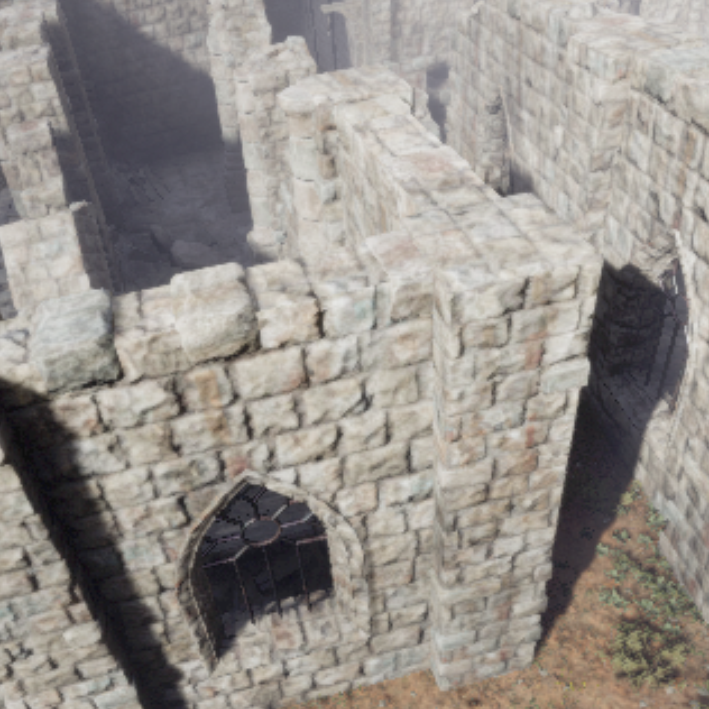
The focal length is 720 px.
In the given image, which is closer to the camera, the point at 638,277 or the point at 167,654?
the point at 167,654

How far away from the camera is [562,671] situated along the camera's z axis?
9799mm

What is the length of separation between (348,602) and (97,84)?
2011cm

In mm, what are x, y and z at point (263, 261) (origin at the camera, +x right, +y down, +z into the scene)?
(-2195, -2147, 16731)

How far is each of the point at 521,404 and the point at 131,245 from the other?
45.3ft

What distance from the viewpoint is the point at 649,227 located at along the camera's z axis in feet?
35.5

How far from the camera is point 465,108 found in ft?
58.7

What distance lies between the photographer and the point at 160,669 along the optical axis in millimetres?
8287

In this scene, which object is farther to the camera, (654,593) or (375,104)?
(654,593)

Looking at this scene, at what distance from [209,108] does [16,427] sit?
20.7m

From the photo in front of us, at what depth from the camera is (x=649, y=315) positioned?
39.2ft

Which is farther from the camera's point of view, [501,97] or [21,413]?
[501,97]

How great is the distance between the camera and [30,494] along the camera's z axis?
5.77m

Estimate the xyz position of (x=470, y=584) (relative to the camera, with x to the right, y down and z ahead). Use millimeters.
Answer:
(1272, 2630, 8251)

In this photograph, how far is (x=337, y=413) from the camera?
21.8ft

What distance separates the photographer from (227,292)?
19.3 ft

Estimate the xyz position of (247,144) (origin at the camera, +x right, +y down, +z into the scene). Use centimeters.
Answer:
(-233, -442, 1529)

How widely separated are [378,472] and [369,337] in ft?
5.56

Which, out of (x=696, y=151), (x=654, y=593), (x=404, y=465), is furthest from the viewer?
(x=654, y=593)

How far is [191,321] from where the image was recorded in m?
5.63

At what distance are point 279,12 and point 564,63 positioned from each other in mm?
30068

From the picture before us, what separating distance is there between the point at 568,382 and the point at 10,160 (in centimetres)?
1185

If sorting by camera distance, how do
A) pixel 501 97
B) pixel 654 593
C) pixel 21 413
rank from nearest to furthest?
1. pixel 21 413
2. pixel 654 593
3. pixel 501 97
